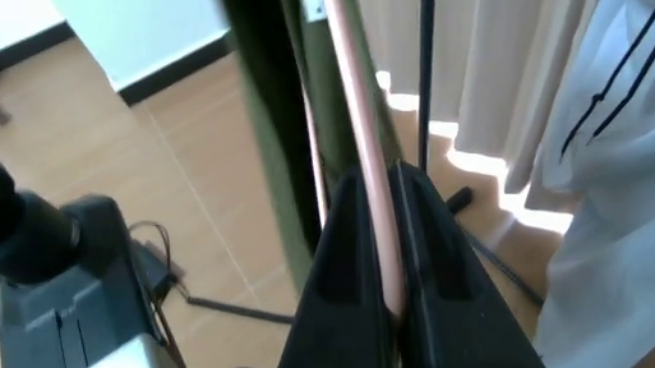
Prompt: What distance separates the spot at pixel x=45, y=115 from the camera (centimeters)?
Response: About 196.2 cm.

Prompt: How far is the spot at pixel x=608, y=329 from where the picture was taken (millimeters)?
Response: It's about 395 mm away.

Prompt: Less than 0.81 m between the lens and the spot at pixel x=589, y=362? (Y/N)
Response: Y

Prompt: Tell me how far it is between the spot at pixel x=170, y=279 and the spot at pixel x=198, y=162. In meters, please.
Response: Straight line: 0.455 m.

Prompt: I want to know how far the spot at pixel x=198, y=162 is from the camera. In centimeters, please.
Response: About 154.5 cm.

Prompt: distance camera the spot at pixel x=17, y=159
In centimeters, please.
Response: Somewhere near 182.6 cm.

